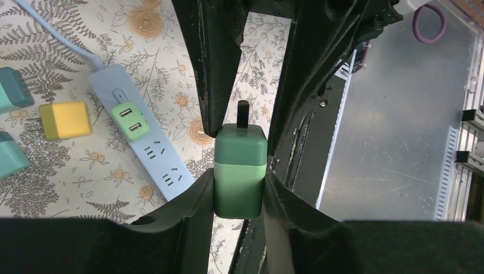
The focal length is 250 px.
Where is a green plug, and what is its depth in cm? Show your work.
Position in the image: (241, 141)
Endpoints: (238, 218), (243, 100)
Apparent size = sqrt((243 - 238)^2 + (218 - 100)^2) = 118 px
Real size: about 6.2 cm
Depth = focal length * real size / apparent size = 250 * 6.2 / 118 = 13.1 cm
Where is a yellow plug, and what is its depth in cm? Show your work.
Position in the image: (64, 116)
Endpoints: (62, 103), (68, 138)
Apparent size = sqrt((68 - 62)^2 + (138 - 103)^2) = 36 px
Real size: about 4.1 cm
Depth = focal length * real size / apparent size = 250 * 4.1 / 36 = 28.5 cm
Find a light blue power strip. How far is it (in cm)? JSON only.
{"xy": [115, 88], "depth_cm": 30.0}
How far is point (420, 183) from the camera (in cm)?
56.0
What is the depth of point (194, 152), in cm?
36.4
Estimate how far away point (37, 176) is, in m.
0.290
